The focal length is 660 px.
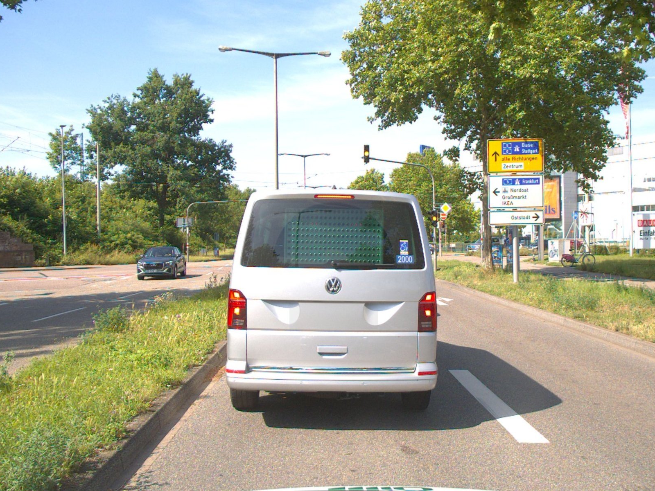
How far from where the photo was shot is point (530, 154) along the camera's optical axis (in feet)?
76.0

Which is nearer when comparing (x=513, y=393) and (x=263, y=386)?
(x=263, y=386)

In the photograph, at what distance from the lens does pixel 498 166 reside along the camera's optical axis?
23302 mm

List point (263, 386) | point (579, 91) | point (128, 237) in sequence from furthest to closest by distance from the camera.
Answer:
1. point (128, 237)
2. point (579, 91)
3. point (263, 386)

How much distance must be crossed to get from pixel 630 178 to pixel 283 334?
37842mm

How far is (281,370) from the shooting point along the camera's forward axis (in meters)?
5.34

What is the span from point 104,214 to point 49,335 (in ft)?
195

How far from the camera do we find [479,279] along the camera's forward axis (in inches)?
982

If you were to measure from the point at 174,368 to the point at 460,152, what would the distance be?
72.8ft

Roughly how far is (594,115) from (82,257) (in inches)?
1603

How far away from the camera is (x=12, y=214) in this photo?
2014 inches

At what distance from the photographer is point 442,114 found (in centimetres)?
3008

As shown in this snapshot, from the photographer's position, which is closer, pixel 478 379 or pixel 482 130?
pixel 478 379

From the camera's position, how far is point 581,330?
12.0 metres

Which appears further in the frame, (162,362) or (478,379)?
(478,379)

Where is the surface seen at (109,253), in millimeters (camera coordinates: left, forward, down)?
(17934, 55015, 651)

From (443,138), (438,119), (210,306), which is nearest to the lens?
(210,306)

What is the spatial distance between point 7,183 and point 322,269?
172ft

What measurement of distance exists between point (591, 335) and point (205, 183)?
227 feet

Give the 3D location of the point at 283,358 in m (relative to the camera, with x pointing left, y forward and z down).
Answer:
(0.36, 5.36, 0.87)

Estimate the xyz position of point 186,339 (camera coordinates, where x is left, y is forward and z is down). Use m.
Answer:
(1.84, 8.68, 1.17)

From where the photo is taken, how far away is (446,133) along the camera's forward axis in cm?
2776

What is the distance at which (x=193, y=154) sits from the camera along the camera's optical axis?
76525mm
